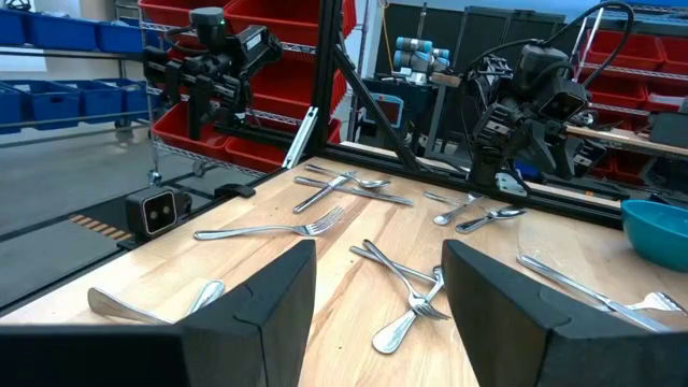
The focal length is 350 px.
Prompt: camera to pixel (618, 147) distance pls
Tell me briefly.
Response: Estimated at 260.4 cm.

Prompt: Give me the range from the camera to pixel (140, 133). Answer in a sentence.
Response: I'd estimate 329.2 cm.

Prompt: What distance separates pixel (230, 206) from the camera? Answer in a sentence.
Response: The depth is 51.0 cm.

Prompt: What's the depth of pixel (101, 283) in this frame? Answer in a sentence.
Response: Pixel (101, 283) sits about 32.8 cm away.

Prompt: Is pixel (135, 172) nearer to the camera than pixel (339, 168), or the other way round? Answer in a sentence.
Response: That would be pixel (339, 168).

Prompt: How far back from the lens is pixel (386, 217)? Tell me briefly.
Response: About 54.2 cm.

